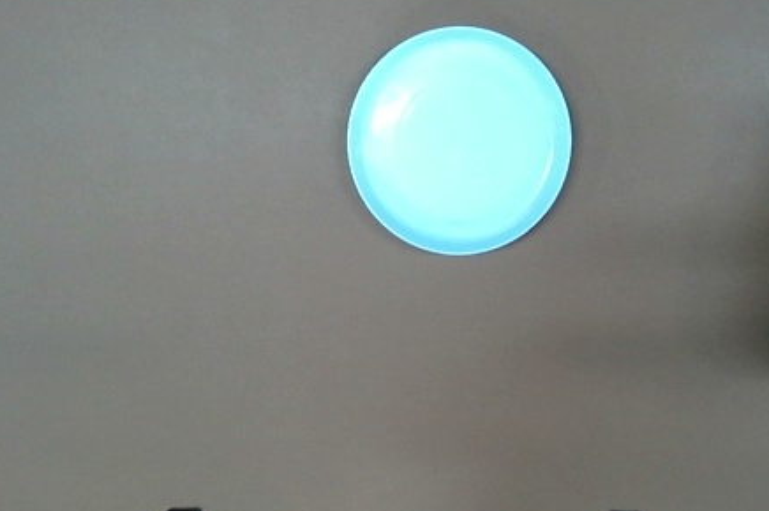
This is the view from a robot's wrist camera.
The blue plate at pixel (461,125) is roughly 18.4 cm across.
